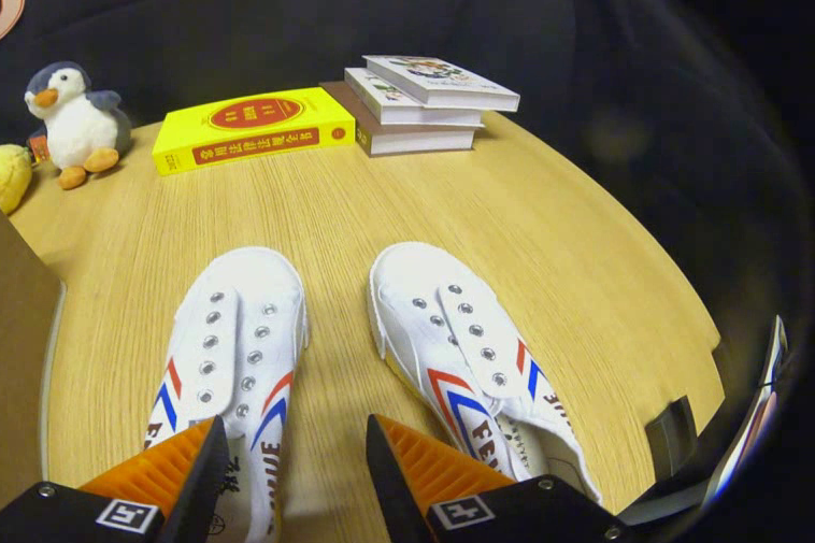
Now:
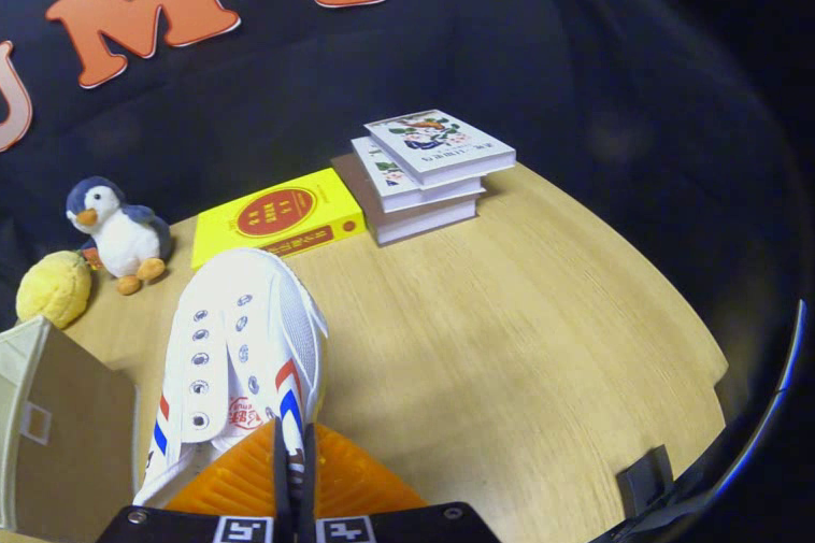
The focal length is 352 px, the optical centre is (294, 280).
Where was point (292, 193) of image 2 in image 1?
[277, 101]
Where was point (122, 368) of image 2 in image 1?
[52, 263]
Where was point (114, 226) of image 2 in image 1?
[72, 110]
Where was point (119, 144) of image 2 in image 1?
[98, 46]
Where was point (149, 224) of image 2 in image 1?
[111, 112]
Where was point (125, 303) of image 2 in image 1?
[64, 199]
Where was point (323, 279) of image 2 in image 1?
[305, 177]
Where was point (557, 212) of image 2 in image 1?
[551, 164]
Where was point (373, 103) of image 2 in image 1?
[371, 45]
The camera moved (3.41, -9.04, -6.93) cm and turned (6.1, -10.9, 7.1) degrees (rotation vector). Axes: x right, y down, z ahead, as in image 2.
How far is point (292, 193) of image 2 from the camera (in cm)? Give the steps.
Same point in image 1: (277, 101)
Lens distortion: too large to triangulate
Depth ≈ 56.8 cm
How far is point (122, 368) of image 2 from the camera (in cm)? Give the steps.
Same point in image 1: (52, 263)
Lens distortion: too large to triangulate
Depth ≈ 42.9 cm
